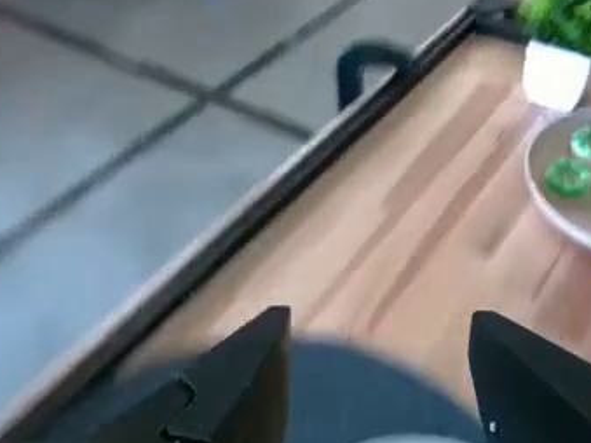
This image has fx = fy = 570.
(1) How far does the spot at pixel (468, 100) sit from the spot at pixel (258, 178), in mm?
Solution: Approx. 1392 mm
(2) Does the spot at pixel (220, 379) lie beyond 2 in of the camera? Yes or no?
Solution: Yes
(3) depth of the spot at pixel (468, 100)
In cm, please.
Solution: Approx. 62.6 cm
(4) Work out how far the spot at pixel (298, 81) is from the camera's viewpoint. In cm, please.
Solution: Approx. 241.1 cm
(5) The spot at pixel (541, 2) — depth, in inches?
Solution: Approx. 20.9 in
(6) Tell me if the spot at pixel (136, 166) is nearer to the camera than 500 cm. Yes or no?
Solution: Yes
